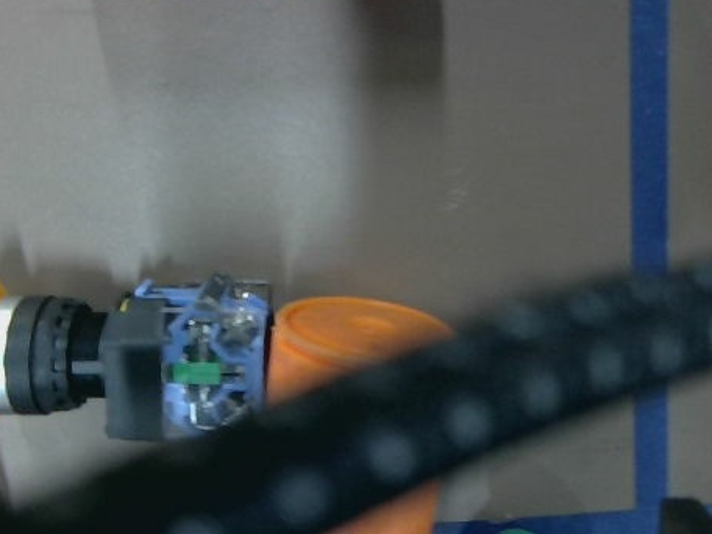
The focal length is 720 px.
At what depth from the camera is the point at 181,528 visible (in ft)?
0.457

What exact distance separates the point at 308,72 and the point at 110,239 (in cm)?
7.0

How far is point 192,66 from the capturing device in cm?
18.6

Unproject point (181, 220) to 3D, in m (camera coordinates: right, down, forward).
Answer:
(-0.047, -0.012, 0.196)

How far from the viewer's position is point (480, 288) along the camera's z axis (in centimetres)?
19.9

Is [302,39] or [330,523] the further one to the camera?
[302,39]

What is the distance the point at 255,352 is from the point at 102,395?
41 millimetres

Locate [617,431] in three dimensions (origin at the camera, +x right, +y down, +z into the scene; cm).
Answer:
(7.6, 4.8, 20.9)

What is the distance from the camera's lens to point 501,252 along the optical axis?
0.197 meters

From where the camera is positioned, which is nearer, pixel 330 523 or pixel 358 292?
pixel 330 523

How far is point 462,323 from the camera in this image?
0.201 metres

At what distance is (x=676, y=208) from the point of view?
0.634 ft

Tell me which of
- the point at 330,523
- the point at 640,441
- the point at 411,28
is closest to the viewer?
the point at 330,523

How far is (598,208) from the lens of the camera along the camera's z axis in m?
0.193

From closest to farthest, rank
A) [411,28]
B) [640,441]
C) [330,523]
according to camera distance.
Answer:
[330,523], [411,28], [640,441]

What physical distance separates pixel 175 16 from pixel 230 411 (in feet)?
0.328

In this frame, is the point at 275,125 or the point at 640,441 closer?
the point at 275,125

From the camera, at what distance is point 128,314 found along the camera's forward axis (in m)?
0.180

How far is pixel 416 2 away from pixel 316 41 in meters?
0.027

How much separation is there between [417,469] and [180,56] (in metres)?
0.118

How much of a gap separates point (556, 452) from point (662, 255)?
65 mm

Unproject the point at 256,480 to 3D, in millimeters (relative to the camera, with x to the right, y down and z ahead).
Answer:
(-21, 45, 153)

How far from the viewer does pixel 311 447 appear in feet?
0.524
